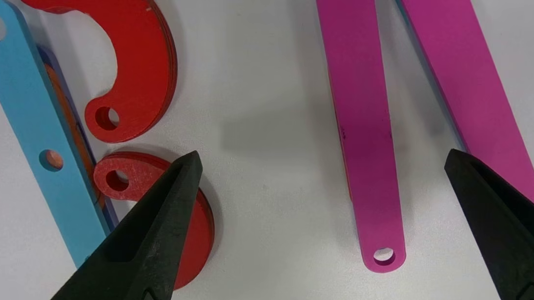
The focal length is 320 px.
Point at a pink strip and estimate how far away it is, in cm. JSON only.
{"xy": [347, 17], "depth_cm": 11.3}
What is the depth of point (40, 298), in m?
0.167
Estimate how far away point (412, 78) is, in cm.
12.8
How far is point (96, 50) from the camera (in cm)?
12.6
